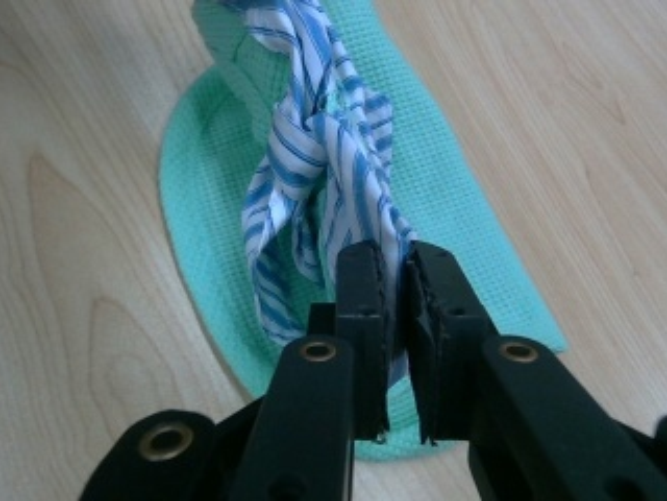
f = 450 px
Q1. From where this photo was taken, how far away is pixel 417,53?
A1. 22.8 cm

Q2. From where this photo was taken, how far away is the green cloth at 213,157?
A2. 17.6 cm

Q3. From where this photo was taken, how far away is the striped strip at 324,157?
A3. 10.0 cm

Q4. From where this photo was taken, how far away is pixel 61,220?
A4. 15.4 cm

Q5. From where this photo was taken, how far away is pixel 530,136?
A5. 22.6 cm

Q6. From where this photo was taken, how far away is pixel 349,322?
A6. 6.9 cm

